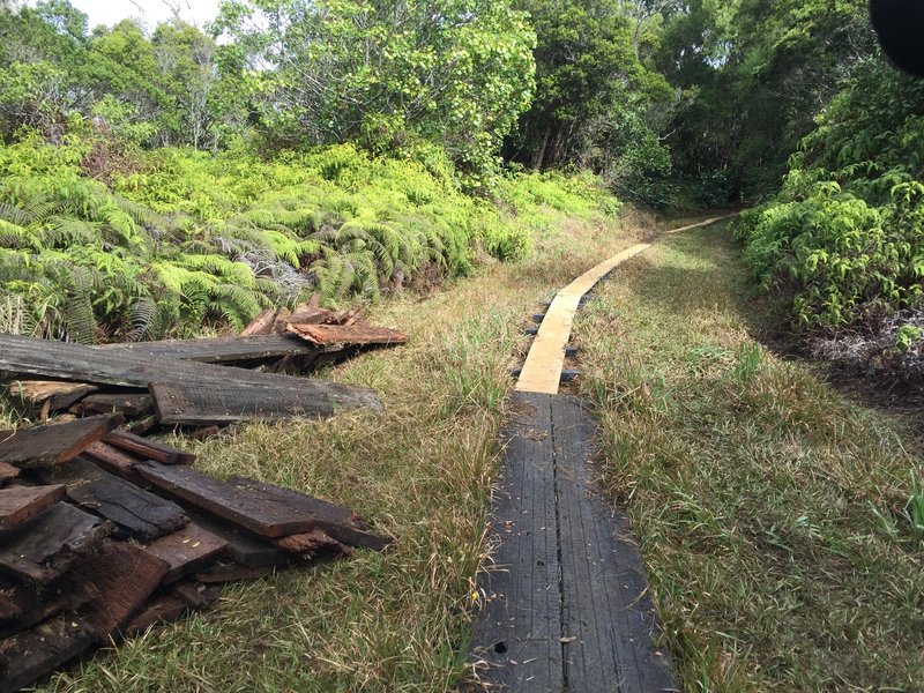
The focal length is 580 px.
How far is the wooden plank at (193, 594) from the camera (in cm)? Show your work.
Edges: (172, 590), (218, 600)
True span ≈ 17.4 cm
Apparent span = √((218 - 172)² + (600 - 590)²) = 47 px
Distance from the camera = focal length × true span / apparent span = 580 × 17.4 / 47 = 214.7 cm
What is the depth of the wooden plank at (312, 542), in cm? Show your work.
Edges: (274, 542), (350, 551)
True span ≈ 31.1 cm
Apparent span = √((350 - 274)² + (551 - 542)²) = 77 px
Distance from the camera = focal length × true span / apparent span = 580 × 31.1 / 77 = 234.3 cm
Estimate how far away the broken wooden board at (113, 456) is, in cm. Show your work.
Edges: (86, 448), (137, 475)
True span ≈ 26.9 cm
Apparent span = √((137 - 86)² + (475 - 448)²) = 58 px
Distance from the camera = focal length × true span / apparent span = 580 × 26.9 / 58 = 269.0 cm
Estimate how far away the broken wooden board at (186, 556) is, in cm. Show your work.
Edges: (165, 575), (228, 543)
True span ≈ 26.7 cm
Apparent span = √((228 - 165)² + (575 - 543)²) = 71 px
Distance from the camera = focal length × true span / apparent span = 580 × 26.7 / 71 = 218.1 cm
